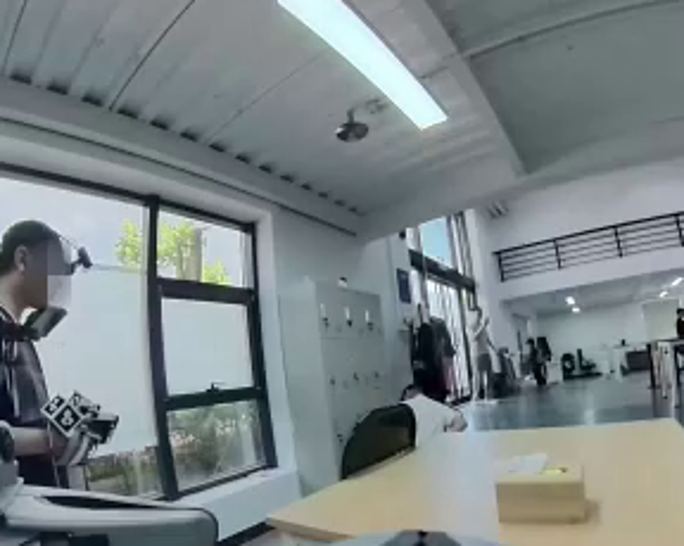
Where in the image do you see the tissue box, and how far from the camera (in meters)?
(542, 494), 0.454 meters

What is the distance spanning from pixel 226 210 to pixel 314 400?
1.662 metres

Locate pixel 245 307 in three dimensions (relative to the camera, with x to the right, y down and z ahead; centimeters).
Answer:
(-79.4, 26.7, 300.9)

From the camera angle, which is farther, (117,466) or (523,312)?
(523,312)

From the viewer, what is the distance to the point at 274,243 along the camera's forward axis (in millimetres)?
3085

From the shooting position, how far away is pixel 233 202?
291.6 centimetres

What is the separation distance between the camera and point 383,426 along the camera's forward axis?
1120 millimetres

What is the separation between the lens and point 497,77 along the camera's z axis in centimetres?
210.3

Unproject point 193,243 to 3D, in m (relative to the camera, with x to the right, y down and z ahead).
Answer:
(-1.160, -0.253, 2.880)

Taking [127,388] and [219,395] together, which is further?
[219,395]

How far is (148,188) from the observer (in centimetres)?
255.9

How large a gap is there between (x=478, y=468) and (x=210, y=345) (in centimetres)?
229.5

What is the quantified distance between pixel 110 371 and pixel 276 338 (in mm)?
1216

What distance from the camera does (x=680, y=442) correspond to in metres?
0.626

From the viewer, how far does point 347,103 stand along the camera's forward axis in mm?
2374

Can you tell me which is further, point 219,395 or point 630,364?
point 630,364

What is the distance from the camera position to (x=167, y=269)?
2.653 meters

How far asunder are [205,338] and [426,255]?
2.990m
